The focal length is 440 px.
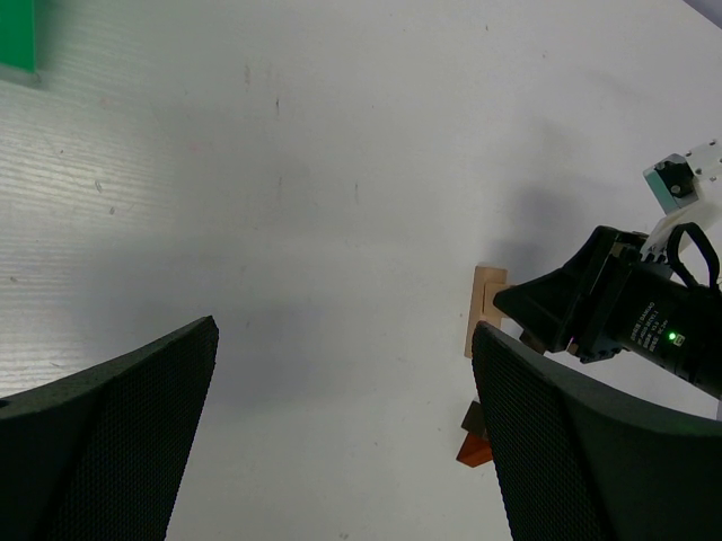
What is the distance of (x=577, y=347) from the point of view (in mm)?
325

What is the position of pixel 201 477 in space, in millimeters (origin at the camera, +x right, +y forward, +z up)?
(-115, 318, -148)

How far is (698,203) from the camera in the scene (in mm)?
281

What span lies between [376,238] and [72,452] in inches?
12.10

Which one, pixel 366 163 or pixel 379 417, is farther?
pixel 379 417

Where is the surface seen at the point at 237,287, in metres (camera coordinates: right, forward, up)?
(-0.087, 0.317, -0.010)

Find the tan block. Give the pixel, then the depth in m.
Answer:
(486, 310), 0.421 m

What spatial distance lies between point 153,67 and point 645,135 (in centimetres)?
56.6

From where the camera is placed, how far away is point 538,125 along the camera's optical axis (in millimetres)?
454

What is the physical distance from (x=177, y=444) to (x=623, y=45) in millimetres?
618

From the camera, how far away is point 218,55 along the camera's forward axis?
295mm

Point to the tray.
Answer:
[16, 40]

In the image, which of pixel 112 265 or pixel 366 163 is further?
pixel 366 163

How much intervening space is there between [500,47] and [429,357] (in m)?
0.303

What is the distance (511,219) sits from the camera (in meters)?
0.448

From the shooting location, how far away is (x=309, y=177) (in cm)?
33.6

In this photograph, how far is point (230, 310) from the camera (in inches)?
12.46

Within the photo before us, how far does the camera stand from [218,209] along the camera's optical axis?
30.5 cm

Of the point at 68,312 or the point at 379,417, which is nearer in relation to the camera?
the point at 68,312
